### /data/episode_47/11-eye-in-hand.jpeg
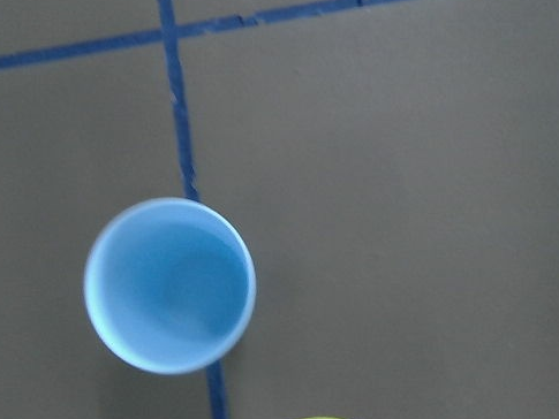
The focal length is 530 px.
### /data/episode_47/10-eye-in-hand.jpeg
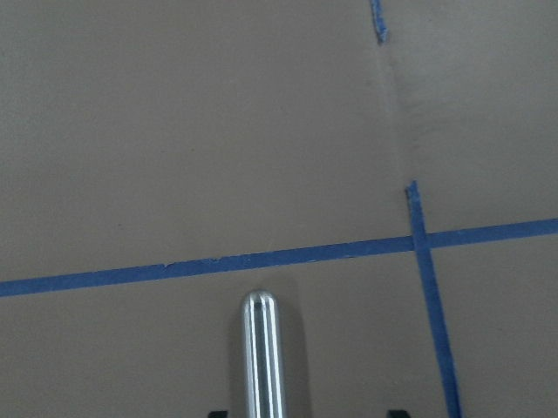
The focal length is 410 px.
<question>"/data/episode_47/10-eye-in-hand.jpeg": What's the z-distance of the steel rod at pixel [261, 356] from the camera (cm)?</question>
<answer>24.8 centimetres.</answer>
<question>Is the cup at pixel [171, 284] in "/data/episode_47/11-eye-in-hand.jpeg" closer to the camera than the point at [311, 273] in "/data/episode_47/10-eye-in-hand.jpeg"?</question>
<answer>Nope.</answer>
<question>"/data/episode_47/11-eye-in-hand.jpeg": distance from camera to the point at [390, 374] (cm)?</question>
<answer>30.9 centimetres.</answer>
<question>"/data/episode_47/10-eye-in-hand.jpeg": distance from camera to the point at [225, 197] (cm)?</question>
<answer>27.3 centimetres.</answer>
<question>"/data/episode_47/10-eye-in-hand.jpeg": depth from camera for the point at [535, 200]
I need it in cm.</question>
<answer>26.8 centimetres.</answer>
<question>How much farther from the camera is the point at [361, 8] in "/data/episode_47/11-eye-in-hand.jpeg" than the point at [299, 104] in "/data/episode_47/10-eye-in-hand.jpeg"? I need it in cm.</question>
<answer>6.7 centimetres.</answer>
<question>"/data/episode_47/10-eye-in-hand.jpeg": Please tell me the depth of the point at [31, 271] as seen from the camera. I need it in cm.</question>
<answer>26.5 centimetres.</answer>
